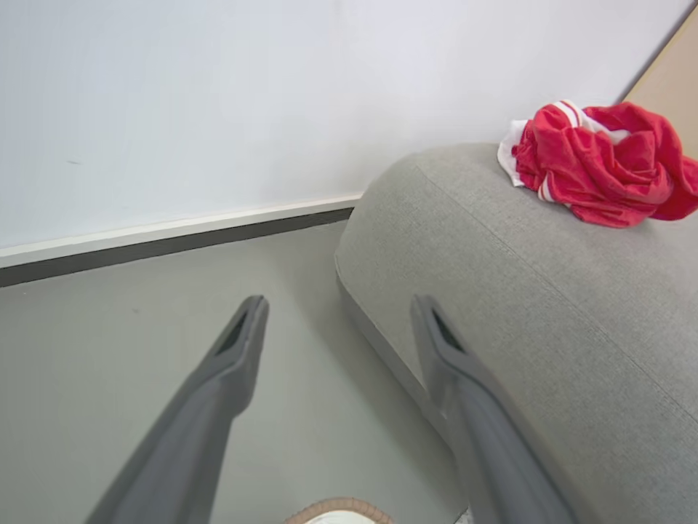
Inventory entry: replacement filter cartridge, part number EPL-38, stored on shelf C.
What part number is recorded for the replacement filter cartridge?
The recorded part number is EPL-38.
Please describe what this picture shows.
The picture shows two grey gripper fingers above a grey floor, with a grey upholstered piece of furniture holding a crumpled red and white cloth item beside a pale wall.
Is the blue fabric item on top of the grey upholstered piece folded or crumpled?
The fabric item is crumpled, but it is red and white rather than blue.
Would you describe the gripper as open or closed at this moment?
It is open.
Can you tell me whether the clothing at x=604, y=164 or the dark baseboard at x=117, y=252 is closer to the camera? Reply in plain English.
The clothing, it seems.
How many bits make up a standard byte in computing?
Eight bits.
The spot at x=155, y=311 is it farther from camera than the seat at x=555, y=306?
Yes.
